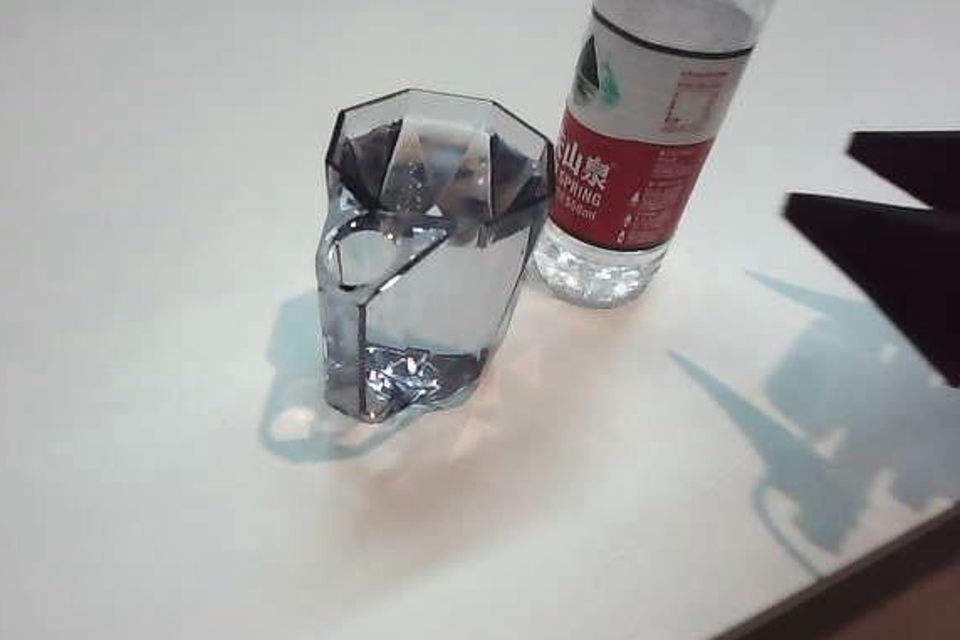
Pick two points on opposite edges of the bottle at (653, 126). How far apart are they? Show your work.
True size ≈ 6.1 cm
Edges: (571, 94), (708, 149)
Apparent size = sqrt((708 - 571)^2 + (149 - 94)^2) = 148 px
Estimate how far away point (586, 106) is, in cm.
31.1
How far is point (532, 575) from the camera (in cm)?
27.5
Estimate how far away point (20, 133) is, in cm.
41.1
